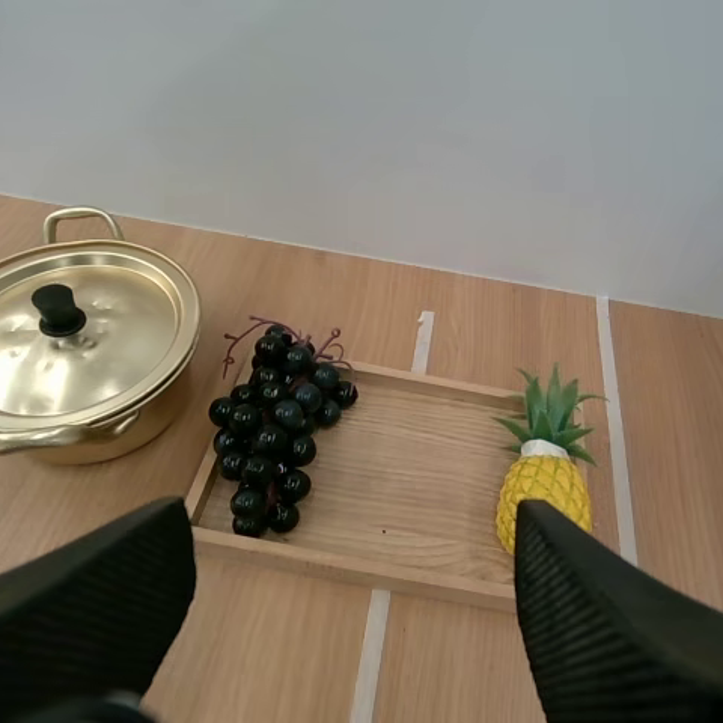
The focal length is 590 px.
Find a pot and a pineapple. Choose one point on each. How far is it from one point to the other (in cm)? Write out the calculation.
Pot: pixel (65, 345), depth ≈ 36.9 cm
Pineapple: pixel (544, 473), depth ≈ 36.3 cm
Difference across the image ≈ 31.3 cm
Depth difference = 36.9 - 36.3 = 0.6 cm
Distance = √(difference across the image² + depth difference²) = √(31.3² + 0.6²) = 31.3 cm
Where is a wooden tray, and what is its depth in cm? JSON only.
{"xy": [407, 473], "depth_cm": 41.5}
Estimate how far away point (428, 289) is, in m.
0.548
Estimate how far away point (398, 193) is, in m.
0.508
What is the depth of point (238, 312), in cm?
50.5
